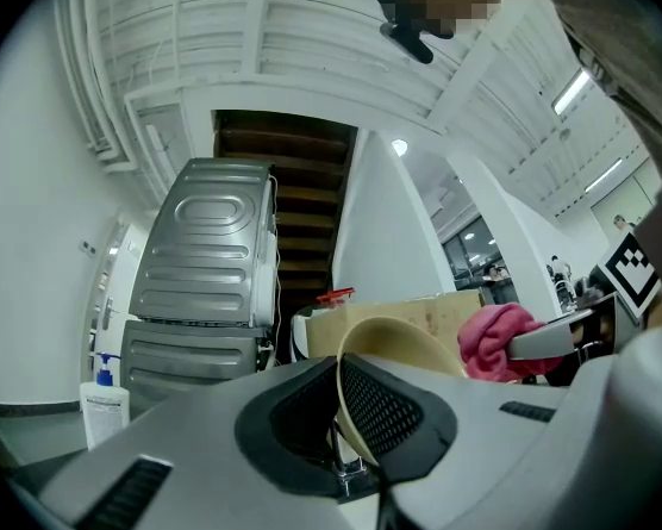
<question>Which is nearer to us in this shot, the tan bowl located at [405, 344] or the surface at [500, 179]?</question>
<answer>the tan bowl located at [405, 344]</answer>
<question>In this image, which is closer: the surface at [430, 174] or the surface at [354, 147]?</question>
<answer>the surface at [354, 147]</answer>
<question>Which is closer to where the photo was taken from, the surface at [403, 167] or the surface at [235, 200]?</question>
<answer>the surface at [235, 200]</answer>
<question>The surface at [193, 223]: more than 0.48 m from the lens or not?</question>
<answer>yes</answer>
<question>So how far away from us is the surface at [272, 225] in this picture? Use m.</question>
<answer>about 1.036 m</answer>
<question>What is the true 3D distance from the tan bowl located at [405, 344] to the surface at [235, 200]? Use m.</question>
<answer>about 0.835 m</answer>
